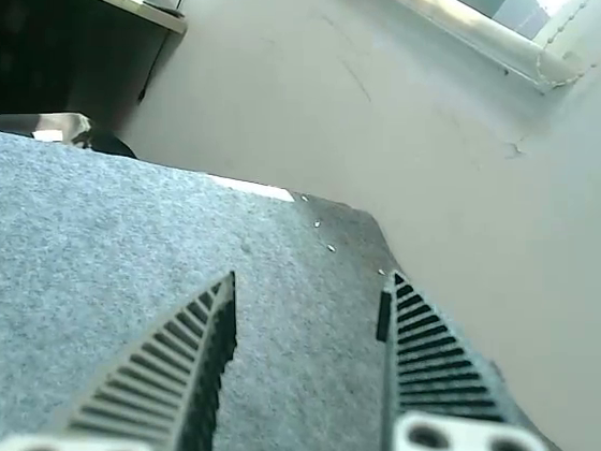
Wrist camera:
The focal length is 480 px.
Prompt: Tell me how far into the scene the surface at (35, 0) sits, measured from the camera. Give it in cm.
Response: About 90.0 cm from the camera.

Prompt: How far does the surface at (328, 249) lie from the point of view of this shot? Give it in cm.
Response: The depth is 52.6 cm.

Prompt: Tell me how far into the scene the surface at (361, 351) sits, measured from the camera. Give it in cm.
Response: 40.7 cm or so.

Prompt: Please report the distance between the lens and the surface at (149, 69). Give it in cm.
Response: Roughly 114.9 cm.

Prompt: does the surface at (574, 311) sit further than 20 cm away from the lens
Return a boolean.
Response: True

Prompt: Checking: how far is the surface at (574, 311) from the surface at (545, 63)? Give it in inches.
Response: About 9.5 in, straight-line.

